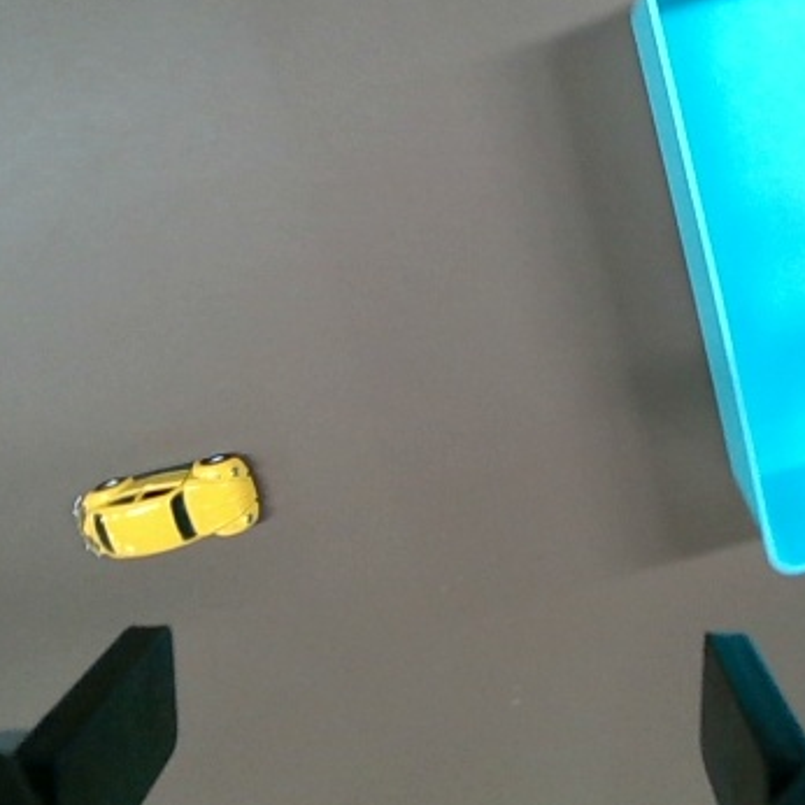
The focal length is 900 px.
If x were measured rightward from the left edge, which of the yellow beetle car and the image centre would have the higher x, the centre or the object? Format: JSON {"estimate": "the centre"}
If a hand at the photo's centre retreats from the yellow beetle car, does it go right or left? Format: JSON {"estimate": "right"}
